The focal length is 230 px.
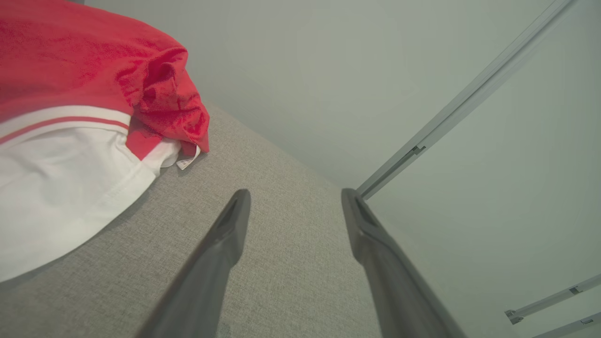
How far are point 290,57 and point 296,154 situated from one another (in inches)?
10.96

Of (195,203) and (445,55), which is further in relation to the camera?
(445,55)

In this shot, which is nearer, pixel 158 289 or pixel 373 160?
pixel 158 289

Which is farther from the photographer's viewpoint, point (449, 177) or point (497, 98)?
point (449, 177)

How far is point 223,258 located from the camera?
2.96 inches

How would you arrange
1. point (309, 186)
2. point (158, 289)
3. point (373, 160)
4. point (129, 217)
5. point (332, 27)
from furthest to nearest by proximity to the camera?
point (373, 160), point (332, 27), point (309, 186), point (129, 217), point (158, 289)

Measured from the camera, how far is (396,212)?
0.839 meters

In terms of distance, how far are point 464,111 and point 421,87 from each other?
149 millimetres

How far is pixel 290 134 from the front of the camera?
0.711 m

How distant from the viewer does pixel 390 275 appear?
64 mm

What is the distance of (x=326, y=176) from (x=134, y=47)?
634 millimetres

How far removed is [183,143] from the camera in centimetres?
24.2

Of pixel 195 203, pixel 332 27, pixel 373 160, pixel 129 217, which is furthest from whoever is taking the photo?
pixel 373 160

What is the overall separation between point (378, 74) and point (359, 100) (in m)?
0.078

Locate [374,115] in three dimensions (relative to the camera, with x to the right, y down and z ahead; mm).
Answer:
(211, -186, 657)

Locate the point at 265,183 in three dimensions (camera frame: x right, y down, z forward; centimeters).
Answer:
(-4.8, 0.4, 31.8)

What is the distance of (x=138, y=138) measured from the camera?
0.209m

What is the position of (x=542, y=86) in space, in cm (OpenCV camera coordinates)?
(63.3, -24.7, 57.0)

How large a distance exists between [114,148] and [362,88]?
592mm

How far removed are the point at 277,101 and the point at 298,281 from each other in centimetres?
54.5

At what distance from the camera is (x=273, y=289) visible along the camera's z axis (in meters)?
0.212

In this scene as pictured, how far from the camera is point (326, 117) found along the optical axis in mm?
674

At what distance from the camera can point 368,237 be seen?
0.077 m
